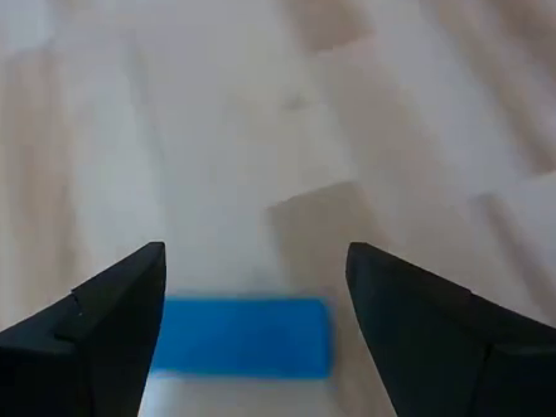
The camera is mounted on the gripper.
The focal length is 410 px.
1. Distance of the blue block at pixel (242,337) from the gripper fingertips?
Roughly 0.061 m.
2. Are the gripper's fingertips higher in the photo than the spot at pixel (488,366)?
Yes.
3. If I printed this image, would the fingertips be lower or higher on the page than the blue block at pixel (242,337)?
Higher.
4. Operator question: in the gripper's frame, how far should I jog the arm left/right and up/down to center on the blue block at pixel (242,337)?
0.002 m left and 0.051 m down.
